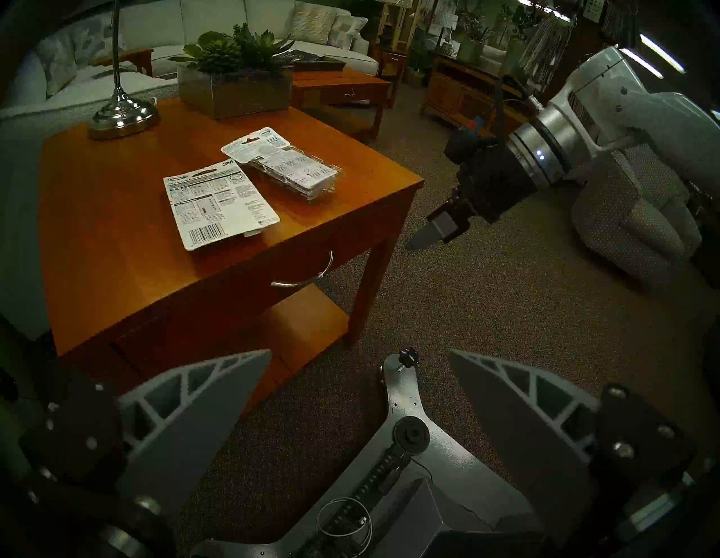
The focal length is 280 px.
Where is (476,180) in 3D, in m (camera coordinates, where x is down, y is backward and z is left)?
(-0.113, -0.299, -0.133)

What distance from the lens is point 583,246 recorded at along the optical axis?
70.29 inches

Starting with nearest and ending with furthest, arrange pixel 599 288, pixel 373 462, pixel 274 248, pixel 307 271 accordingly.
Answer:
pixel 274 248 < pixel 307 271 < pixel 373 462 < pixel 599 288

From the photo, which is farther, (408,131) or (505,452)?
(408,131)

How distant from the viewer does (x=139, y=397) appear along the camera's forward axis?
6.0 centimetres

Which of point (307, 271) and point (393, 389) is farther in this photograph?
point (393, 389)

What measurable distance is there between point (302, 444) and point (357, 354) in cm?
32.3

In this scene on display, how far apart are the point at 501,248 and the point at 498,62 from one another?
7.741 ft

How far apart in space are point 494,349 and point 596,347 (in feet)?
2.01

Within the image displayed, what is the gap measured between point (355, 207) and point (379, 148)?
2.00 meters

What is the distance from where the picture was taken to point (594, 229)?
156.9cm

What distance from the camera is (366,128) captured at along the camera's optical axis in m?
2.23

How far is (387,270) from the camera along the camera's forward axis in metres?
1.22

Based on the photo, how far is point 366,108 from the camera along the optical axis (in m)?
2.74

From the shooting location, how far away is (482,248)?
1.49 m

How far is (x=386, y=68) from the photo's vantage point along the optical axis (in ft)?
9.78

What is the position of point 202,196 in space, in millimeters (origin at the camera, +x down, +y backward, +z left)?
(-98, -304, 185)

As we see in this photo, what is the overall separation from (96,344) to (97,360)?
27 mm

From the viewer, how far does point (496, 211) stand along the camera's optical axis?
312 mm

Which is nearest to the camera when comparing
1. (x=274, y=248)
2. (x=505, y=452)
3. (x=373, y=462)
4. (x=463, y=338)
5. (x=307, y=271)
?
(x=505, y=452)

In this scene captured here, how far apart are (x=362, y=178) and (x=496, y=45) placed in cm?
351.2

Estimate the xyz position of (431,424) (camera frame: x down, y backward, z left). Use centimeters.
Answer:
(39.0, -71.2, -19.6)
